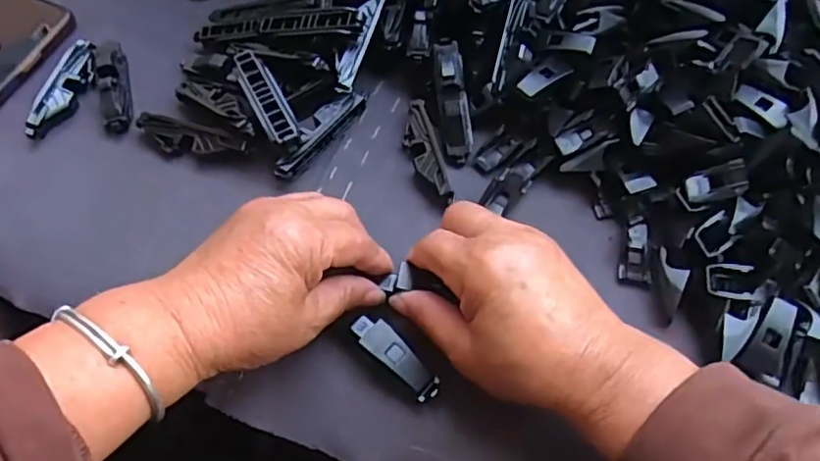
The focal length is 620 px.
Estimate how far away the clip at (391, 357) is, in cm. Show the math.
Endpoints: (358, 318), (436, 396)
Real span ≈ 5.8 cm
Apparent span = √((436 - 358)² + (396 - 318)²) = 110 px
Distance from the camera = focal length · real span / apparent span = 620 · 5.8 / 110 = 32.7 cm
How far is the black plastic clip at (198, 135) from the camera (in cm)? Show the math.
Endpoints: (136, 122), (246, 150)
Real span ≈ 7.3 cm
Apparent span = √((246 - 136)² + (150 - 122)²) = 114 px
Distance from the camera = focal length · real span / apparent span = 620 · 7.3 / 114 = 39.7 cm
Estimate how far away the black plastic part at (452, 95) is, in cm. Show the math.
Endpoints: (445, 42), (459, 164)
Real span ≈ 7.9 cm
Apparent span = √((459 - 445)² + (164 - 42)²) = 123 px
Distance from the camera = focal length · real span / apparent span = 620 · 7.9 / 123 = 39.8 cm
